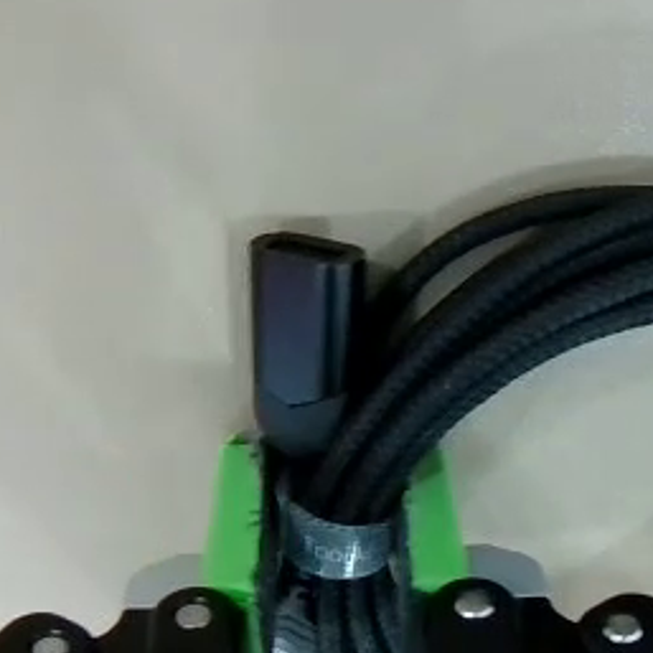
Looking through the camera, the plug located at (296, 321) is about 127 mm away.
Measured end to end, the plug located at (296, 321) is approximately 32 mm.
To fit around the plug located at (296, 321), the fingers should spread 14 mm.
